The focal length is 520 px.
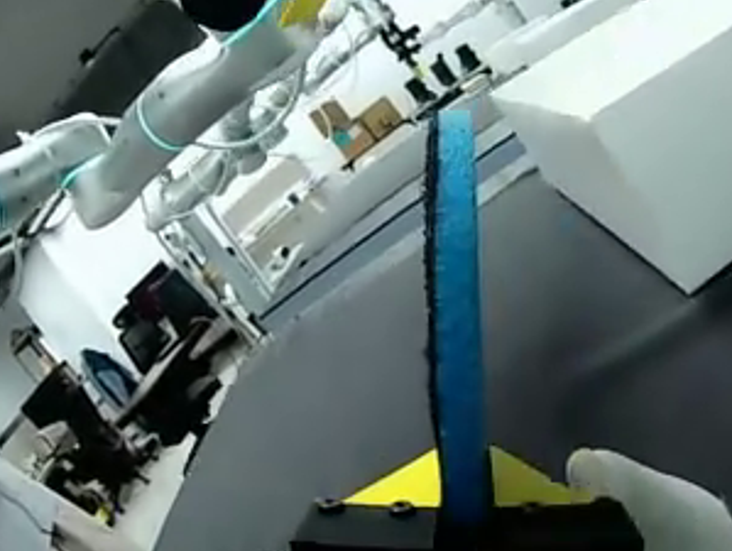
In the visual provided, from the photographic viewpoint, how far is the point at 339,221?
64.99 inches

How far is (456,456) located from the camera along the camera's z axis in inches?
3.31

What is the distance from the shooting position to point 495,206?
0.72 meters

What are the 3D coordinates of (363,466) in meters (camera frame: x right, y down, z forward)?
(-0.007, 0.160, 0.414)

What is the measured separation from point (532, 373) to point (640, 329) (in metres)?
0.09

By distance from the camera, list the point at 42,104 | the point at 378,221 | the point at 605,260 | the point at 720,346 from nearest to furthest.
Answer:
the point at 720,346 → the point at 605,260 → the point at 378,221 → the point at 42,104

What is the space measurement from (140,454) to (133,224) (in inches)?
93.46

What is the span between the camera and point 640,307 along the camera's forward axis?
32.0 cm

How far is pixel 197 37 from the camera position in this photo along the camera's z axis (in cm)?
451.2

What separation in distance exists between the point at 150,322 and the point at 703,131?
5.05m

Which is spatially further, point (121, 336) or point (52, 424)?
point (121, 336)

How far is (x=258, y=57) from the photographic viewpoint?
505mm

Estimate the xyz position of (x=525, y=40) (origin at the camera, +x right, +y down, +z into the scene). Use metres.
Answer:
(0.440, -0.689, 1.335)

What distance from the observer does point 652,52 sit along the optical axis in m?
0.28

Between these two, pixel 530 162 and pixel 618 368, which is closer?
pixel 618 368

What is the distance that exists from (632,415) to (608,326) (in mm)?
92

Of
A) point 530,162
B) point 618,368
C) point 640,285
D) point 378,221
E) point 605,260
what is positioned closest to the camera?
point 618,368

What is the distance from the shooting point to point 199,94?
1.805ft

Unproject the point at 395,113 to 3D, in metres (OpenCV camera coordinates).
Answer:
(0.226, -1.405, 4.339)

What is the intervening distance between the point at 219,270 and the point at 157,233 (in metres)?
0.32

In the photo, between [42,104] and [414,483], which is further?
[42,104]

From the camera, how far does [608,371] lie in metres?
0.30

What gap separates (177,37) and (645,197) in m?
5.27
